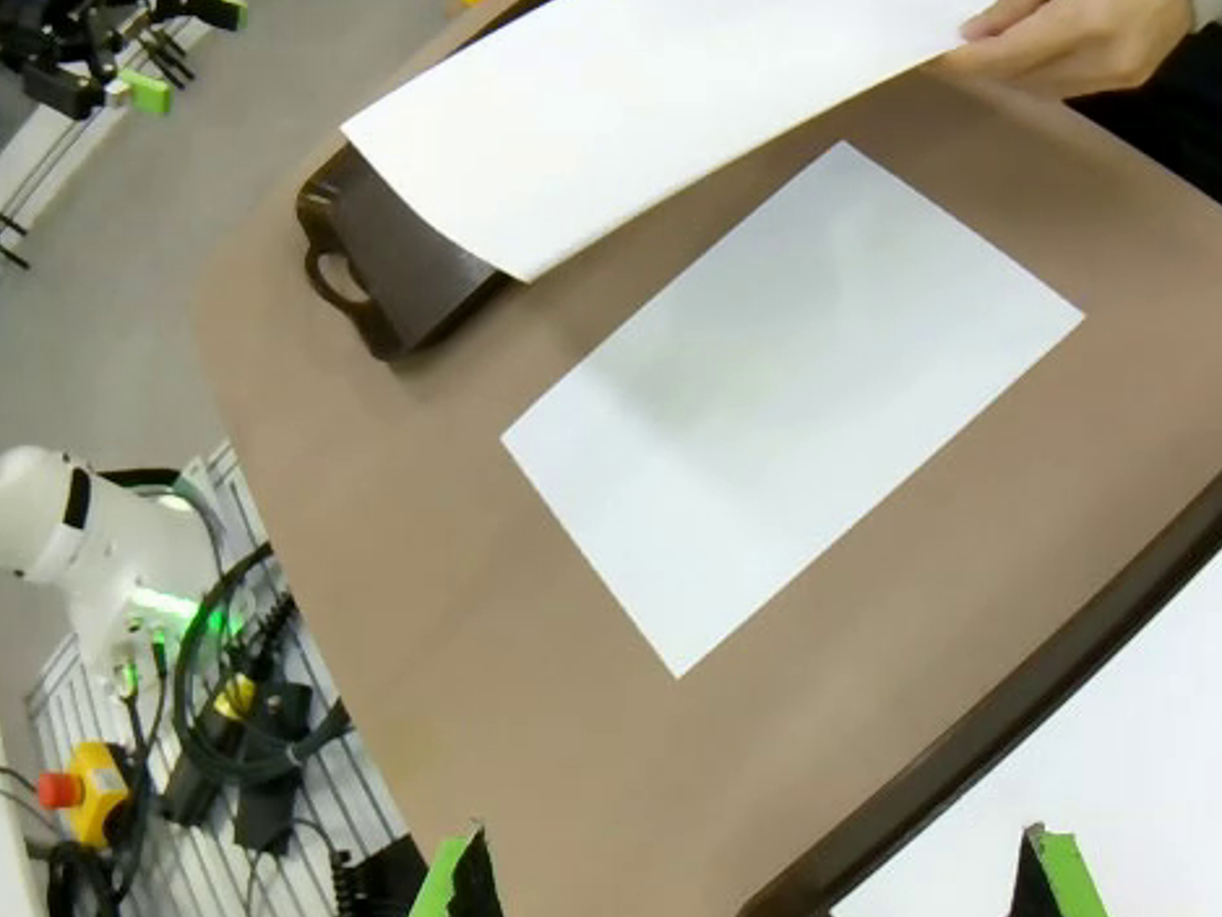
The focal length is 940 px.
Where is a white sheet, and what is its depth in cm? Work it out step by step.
Pixel: (832, 342)
Opposite edges: (586, 559), (963, 226)
Size in the image = √((963 - 586)² + (559 - 226)²) = 503 px
True size ≈ 29.6 cm
Depth = focal length · true size / size in the image = 940 · 29.6 / 503 = 55.3 cm
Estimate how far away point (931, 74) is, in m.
0.570
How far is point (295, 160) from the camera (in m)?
2.377
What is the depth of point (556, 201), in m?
0.376
